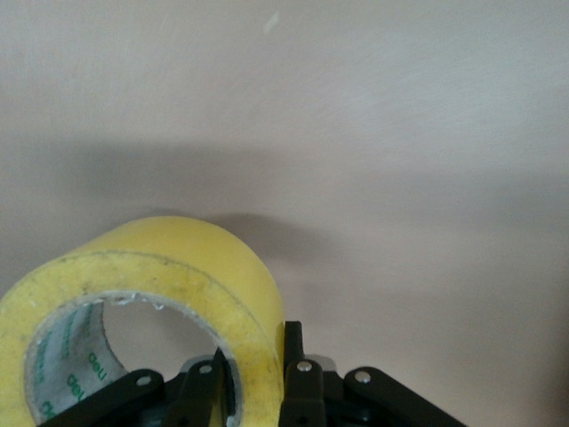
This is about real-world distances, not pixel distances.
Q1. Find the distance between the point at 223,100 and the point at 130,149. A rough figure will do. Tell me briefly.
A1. That's roughly 0.06 metres.

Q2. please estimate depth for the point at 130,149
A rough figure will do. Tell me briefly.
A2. Maybe 0.19 metres.

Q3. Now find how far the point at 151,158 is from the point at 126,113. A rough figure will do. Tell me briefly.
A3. Approximately 0.03 metres.

